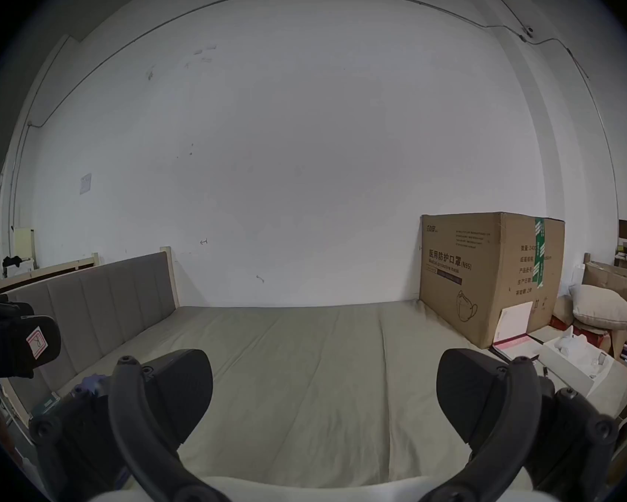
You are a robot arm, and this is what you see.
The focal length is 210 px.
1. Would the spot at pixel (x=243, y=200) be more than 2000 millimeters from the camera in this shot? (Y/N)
N
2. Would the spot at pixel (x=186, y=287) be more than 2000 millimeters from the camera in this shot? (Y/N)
N
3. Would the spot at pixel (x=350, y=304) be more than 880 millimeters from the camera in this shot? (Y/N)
Y
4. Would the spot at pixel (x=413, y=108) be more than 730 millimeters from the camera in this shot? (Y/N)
Y
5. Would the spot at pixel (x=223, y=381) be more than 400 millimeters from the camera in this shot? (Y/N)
Y
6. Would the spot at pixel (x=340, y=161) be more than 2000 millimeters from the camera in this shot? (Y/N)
N
